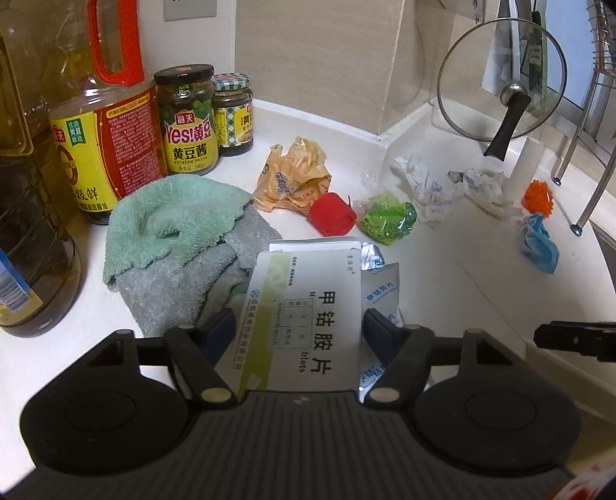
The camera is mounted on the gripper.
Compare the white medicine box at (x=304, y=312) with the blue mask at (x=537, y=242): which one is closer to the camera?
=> white medicine box
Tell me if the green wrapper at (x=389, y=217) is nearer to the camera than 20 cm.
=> Nope
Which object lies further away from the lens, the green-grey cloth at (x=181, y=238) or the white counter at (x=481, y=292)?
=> white counter
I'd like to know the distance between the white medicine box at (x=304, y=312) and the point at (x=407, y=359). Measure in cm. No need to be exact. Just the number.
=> 8
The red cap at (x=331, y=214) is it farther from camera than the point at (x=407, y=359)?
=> Yep
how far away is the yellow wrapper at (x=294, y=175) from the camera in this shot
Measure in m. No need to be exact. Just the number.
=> 0.23
